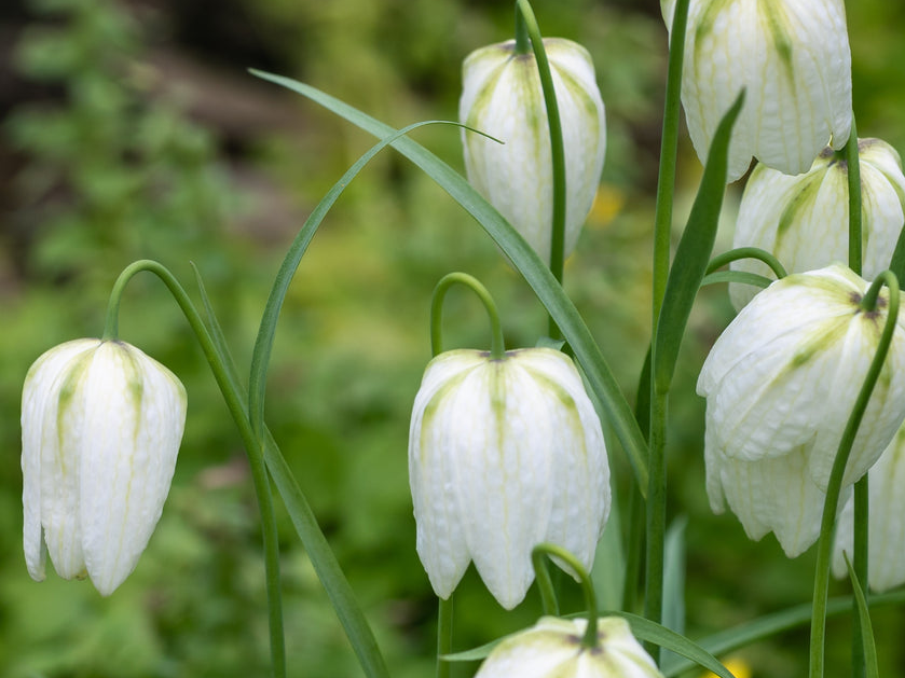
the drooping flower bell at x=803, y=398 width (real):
3.7 cm
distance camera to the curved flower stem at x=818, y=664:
29.7 cm
